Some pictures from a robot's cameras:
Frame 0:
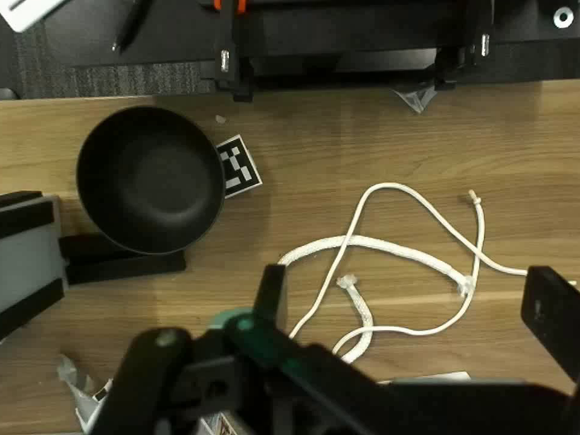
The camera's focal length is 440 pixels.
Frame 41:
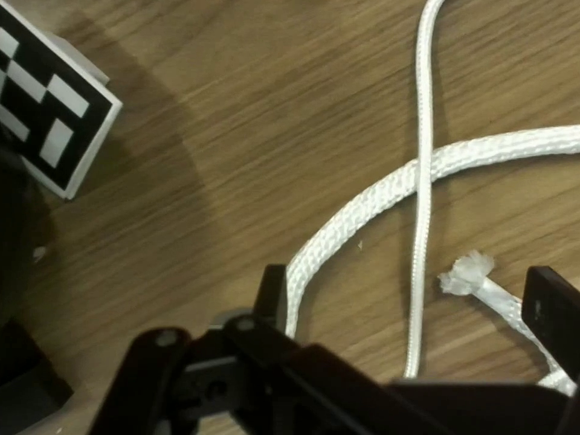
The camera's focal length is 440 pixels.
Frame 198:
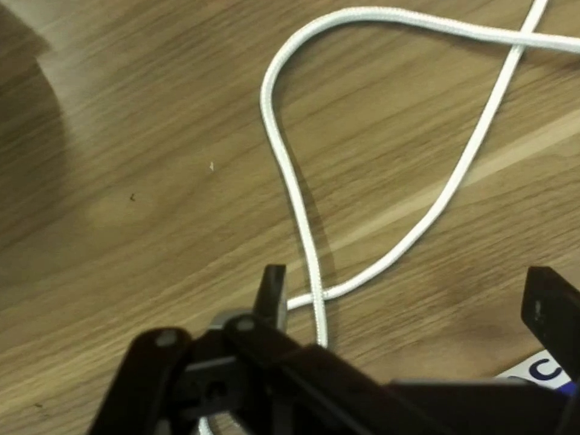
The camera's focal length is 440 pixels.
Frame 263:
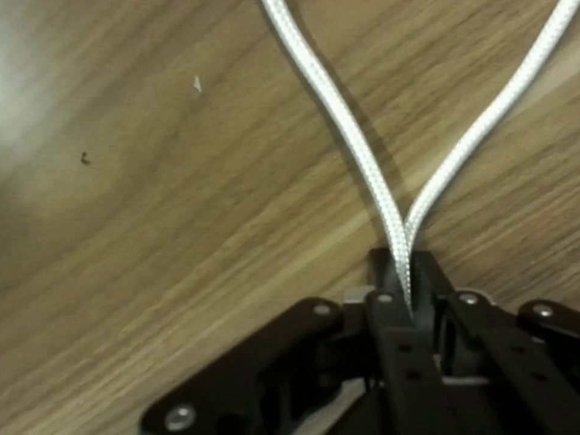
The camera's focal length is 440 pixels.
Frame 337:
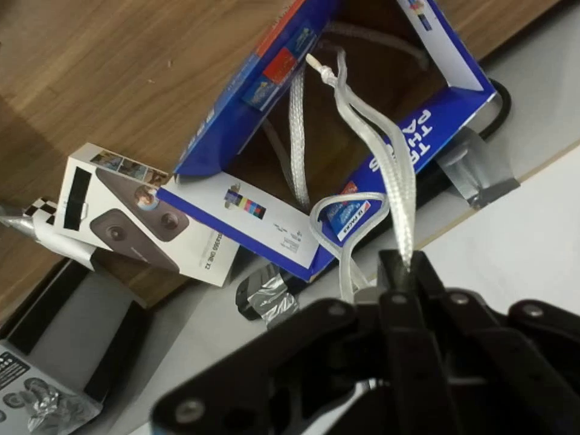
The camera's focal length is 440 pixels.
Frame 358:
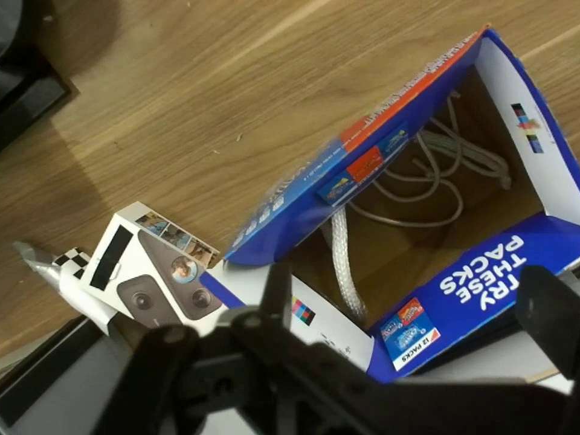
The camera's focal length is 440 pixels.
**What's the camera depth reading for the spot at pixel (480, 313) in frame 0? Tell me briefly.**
Maybe 61.4 centimeters.

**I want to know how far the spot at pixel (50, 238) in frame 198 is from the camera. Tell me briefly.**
It's about 26.8 centimeters away.

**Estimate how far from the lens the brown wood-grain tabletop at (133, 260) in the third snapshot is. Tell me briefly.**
26.9 centimeters or so.

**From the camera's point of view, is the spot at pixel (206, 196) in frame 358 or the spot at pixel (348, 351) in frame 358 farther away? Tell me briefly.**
Farther: the spot at pixel (206, 196) in frame 358

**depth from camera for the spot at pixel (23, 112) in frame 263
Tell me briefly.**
16.2 centimeters, roughly.

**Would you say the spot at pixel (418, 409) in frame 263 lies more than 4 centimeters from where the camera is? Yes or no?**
yes

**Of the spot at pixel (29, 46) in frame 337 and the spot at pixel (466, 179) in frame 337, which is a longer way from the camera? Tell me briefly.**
The spot at pixel (29, 46) in frame 337 is further.

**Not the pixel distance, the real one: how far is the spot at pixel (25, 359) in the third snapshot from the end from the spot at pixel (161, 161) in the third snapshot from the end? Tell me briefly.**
My estimate is 10.2 centimeters.

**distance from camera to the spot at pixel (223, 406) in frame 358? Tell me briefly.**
11.6 centimeters or so.

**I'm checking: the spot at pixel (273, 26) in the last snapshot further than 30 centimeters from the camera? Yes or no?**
yes

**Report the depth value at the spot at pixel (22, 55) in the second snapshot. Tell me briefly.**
Somewhere near 19.2 centimeters.

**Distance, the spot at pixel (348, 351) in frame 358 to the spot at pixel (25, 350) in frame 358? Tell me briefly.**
It comes to 47.5 centimeters.

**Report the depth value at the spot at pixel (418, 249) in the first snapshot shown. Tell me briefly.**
The camera is 59.8 centimeters from the spot at pixel (418, 249) in the first snapshot shown.

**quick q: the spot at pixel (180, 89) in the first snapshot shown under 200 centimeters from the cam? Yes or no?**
yes

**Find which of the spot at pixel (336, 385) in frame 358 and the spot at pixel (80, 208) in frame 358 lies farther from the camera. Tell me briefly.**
The spot at pixel (80, 208) in frame 358, by depth.

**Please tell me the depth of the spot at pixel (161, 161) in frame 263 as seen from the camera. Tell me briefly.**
It's about 16.5 centimeters away.

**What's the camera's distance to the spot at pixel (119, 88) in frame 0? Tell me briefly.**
About 130.8 centimeters from the camera.

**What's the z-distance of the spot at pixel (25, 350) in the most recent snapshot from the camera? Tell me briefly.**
Looks like 61.8 centimeters.

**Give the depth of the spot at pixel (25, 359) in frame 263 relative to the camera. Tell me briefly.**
I'd say 18.9 centimeters.

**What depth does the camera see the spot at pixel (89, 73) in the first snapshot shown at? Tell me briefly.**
About 130.4 centimeters from the camera.

